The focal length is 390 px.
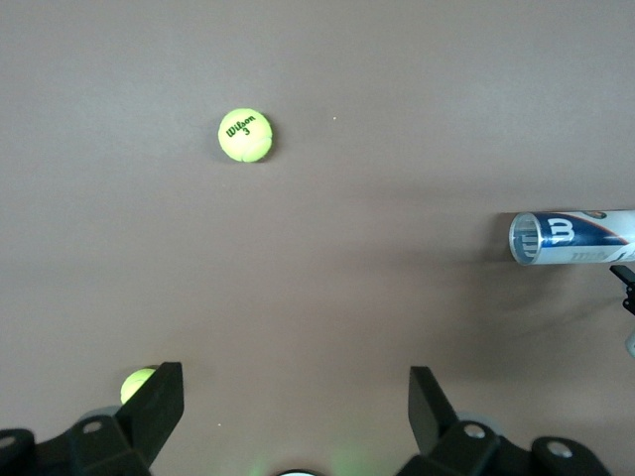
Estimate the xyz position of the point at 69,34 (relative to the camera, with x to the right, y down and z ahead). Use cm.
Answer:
(-32.8, -27.3, 49.9)

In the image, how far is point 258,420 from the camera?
25.50 inches

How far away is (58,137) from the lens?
530 millimetres

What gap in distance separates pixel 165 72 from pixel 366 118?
0.919 ft

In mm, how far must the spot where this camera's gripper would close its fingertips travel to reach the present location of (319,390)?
507

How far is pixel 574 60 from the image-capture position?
1.731 ft

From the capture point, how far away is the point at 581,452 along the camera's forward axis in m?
0.11

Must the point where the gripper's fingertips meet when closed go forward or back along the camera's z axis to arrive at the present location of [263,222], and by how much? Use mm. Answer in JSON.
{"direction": "forward", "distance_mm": 403}

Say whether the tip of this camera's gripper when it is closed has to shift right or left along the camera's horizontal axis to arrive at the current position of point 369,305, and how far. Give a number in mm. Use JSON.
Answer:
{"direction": "right", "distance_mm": 87}

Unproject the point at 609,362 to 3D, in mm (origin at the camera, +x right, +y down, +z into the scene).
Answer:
(487, 203, 642)

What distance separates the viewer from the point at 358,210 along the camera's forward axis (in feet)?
1.86

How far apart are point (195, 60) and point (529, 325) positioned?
25.27 inches

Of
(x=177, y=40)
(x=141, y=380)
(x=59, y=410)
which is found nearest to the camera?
(x=177, y=40)

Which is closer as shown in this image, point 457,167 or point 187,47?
point 187,47

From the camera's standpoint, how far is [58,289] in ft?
1.91

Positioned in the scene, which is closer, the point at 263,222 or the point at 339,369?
the point at 263,222

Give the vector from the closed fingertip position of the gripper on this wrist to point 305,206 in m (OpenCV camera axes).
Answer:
(-0.012, -0.114, 0.400)

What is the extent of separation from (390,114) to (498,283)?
311 millimetres

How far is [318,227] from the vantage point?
0.57 m

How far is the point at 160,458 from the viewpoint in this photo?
660mm

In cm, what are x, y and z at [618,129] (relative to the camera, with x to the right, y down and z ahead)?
(43.1, -16.3, 55.2)

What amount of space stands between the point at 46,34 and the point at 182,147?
0.715 feet

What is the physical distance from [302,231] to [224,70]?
245 mm

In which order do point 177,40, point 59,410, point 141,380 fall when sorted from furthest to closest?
point 59,410, point 141,380, point 177,40

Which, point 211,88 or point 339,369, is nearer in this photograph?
point 211,88

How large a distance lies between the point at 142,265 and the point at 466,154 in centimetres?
50.7

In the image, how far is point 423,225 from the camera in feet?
1.89
